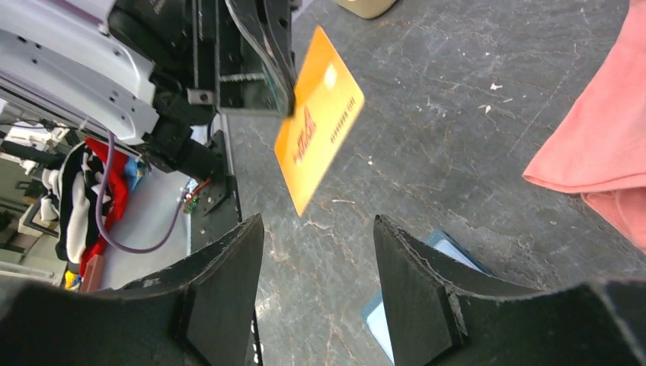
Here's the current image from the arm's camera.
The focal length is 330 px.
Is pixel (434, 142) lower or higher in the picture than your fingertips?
higher
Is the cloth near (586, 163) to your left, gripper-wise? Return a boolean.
false
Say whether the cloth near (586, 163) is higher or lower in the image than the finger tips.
higher
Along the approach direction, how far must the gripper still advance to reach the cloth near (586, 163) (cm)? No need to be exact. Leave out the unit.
7
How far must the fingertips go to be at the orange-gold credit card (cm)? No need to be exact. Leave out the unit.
4
